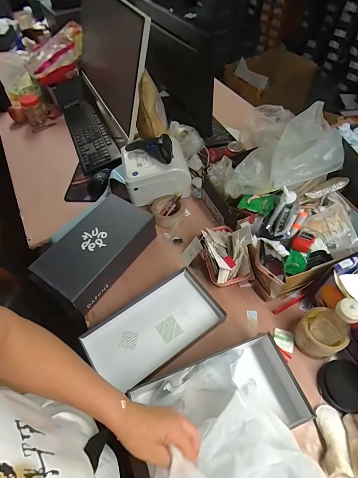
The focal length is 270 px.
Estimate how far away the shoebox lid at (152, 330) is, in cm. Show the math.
Opposite edges: (96, 369), (207, 292)
Physical size ≈ 32.0 cm
Apparent size = √((207 - 96)² + (369 - 292)²) = 135 px
Distance = focal length × physical size / apparent size = 270 × 32.0 / 135 = 64.0 cm
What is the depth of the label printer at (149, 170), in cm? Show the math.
Opposite edges: (125, 180), (187, 166)
Physical size ≈ 20.3 cm
Apparent size = √((187 - 125)² + (180 - 166)²) = 64 px
Distance = focal length × physical size / apparent size = 270 × 20.3 / 64 = 85.6 cm
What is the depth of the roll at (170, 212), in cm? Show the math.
Opposite edges: (151, 210), (185, 210)
Physical size ≈ 10.5 cm
Apparent size = 185 - 151 = 34 px
Distance = focal length × physical size / apparent size = 270 × 10.5 / 34 = 83.4 cm
